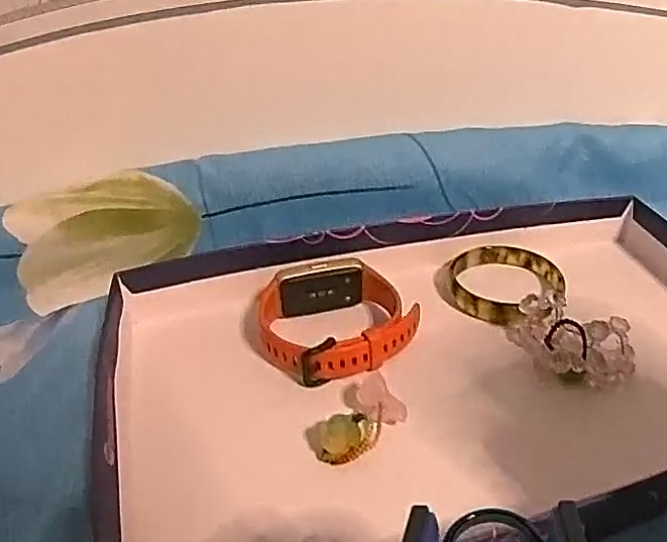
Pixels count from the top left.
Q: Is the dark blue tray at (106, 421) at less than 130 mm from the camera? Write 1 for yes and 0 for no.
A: 0
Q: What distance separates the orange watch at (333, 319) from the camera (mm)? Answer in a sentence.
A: In this image, the depth of the orange watch at (333, 319) is roughly 297 mm.
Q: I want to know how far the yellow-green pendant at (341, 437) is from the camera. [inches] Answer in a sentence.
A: The estimated depth of the yellow-green pendant at (341, 437) from the camera is 8.7 in.
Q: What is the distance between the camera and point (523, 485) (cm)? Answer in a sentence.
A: The range from the camera to point (523, 485) is 20.7 cm.
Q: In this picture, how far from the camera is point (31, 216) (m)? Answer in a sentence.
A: From the lens, point (31, 216) is about 0.349 m away.
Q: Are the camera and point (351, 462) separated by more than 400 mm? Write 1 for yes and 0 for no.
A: 0
